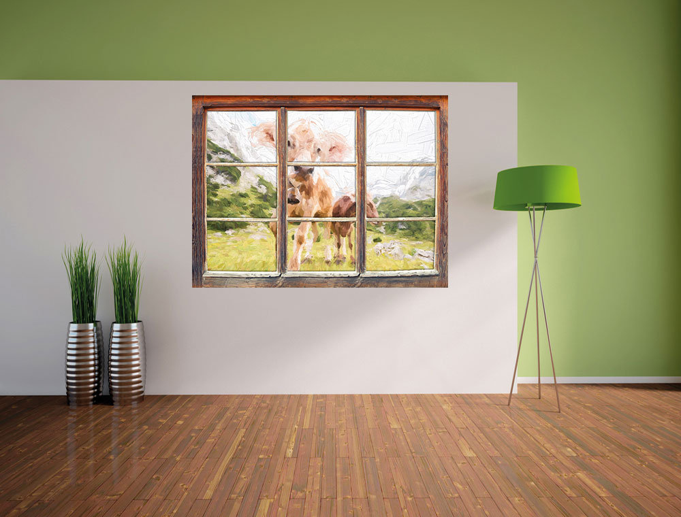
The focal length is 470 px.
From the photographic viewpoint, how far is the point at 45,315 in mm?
3936

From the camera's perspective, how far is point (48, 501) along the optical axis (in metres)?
2.19

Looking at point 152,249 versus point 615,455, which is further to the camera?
point 152,249

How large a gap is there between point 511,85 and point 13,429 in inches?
178

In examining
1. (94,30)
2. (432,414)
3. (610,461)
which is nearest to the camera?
(610,461)

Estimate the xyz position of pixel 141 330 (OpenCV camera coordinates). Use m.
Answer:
(-1.58, 0.57, 3.75)

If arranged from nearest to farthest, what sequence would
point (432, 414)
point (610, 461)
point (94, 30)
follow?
point (610, 461) → point (432, 414) → point (94, 30)

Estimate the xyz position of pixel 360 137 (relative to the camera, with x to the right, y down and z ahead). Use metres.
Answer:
(0.17, -1.05, 4.11)

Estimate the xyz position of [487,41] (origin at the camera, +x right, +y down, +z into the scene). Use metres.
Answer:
(1.31, -1.94, 4.23)

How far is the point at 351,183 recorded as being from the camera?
13.6 feet

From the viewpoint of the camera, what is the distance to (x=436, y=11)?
4.21 m

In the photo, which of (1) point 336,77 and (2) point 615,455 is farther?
(1) point 336,77

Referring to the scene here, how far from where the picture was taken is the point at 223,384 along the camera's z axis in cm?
397

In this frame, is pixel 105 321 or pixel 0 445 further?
pixel 105 321

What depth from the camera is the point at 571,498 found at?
2213 millimetres

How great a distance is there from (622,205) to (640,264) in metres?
0.57

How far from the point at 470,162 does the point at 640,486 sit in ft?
8.47

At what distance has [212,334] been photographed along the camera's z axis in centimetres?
398

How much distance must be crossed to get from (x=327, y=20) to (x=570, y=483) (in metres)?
3.92

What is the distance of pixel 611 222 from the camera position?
429cm

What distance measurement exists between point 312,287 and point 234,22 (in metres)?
2.43

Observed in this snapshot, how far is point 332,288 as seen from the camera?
4.00 m

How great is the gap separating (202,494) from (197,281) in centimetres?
205
